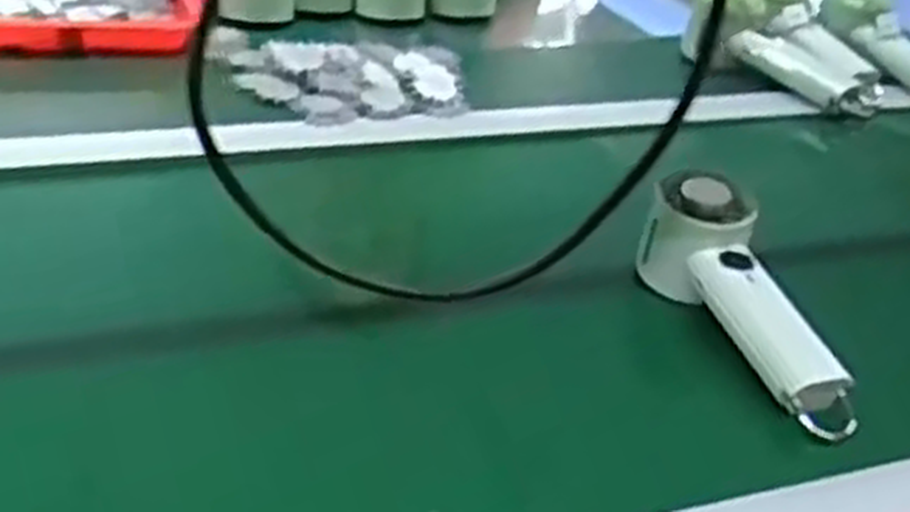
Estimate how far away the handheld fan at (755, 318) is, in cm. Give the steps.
Edges: (643, 228), (857, 422)
Physical size ≈ 16.5 cm
Apparent size = √((857 - 643)² + (422 - 228)²) = 289 px
Focal length ≈ 1180 px
Depth = focal length · physical size / apparent size = 1180 · 16.5 / 289 = 67.4 cm
